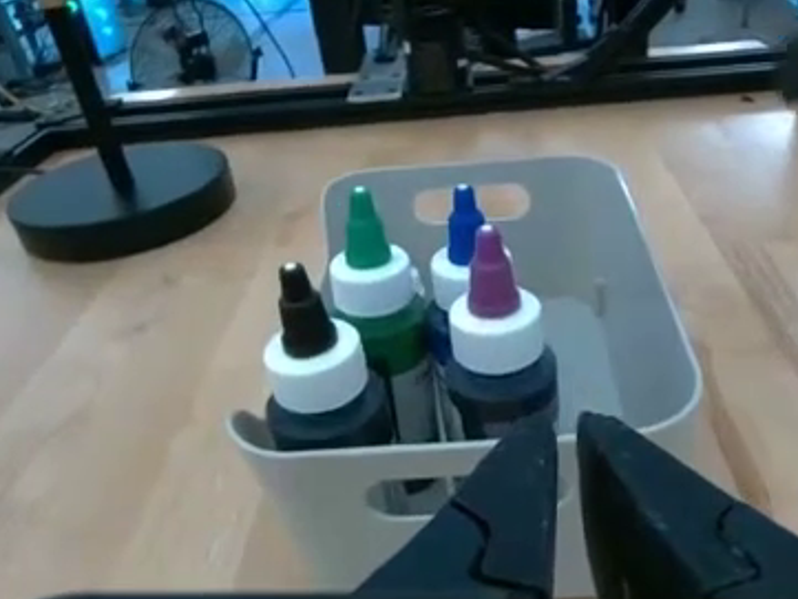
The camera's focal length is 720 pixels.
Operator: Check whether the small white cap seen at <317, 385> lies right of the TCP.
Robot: No.
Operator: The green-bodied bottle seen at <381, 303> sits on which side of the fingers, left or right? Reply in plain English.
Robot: To center on the green-bodied bottle seen at <381, 303>, the arm must translate left.
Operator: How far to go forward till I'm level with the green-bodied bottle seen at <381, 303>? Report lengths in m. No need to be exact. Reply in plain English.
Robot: The remaining forward travel before the fingers are even with the green-bodied bottle seen at <381, 303> is 0.13 m.
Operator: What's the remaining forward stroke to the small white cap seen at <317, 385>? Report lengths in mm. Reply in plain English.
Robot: Looking down the gripper's axis, the fingertips are behind the small white cap seen at <317, 385> by 84 mm.
